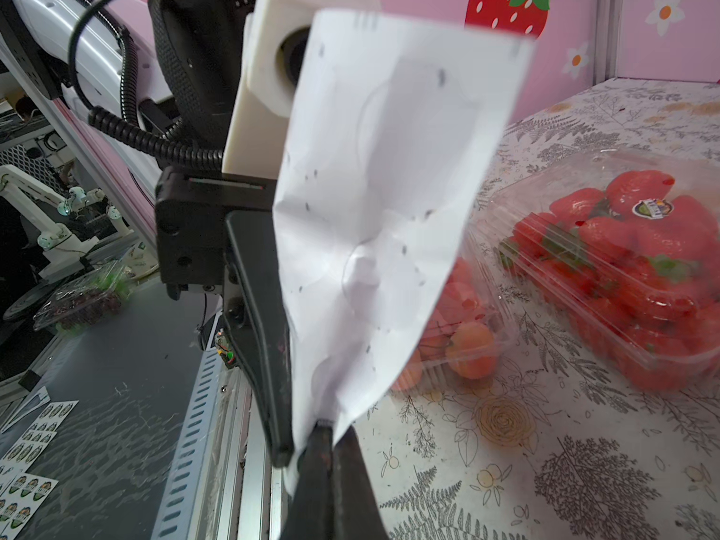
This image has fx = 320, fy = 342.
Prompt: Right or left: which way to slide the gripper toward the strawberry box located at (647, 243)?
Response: Right.

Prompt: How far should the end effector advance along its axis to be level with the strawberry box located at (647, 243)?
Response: 160 mm.

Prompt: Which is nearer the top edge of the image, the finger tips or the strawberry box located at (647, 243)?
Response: The strawberry box located at (647, 243).

